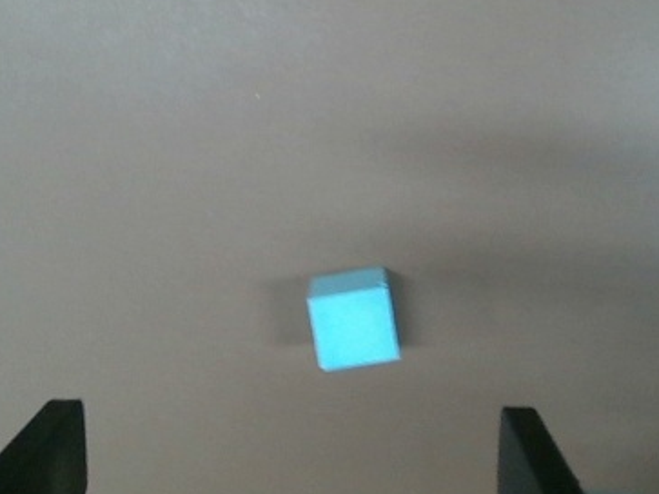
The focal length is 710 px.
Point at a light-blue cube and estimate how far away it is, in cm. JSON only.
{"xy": [351, 304], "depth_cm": 54.6}
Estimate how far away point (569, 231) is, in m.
0.592
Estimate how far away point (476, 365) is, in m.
0.612
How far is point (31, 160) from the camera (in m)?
0.594
